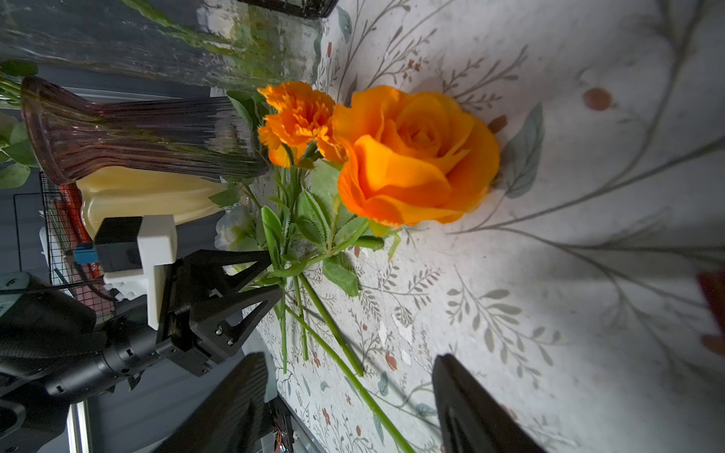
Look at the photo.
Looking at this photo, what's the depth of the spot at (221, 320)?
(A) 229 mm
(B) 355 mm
(A) 229 mm
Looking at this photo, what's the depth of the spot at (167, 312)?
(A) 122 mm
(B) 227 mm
(B) 227 mm
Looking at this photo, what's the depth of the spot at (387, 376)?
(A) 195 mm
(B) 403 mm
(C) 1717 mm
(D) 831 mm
(A) 195 mm
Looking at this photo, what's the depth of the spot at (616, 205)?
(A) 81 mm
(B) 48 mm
(A) 81 mm
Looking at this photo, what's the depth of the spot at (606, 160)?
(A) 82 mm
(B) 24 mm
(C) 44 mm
(A) 82 mm
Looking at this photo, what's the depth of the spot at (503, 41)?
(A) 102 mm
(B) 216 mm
(A) 102 mm
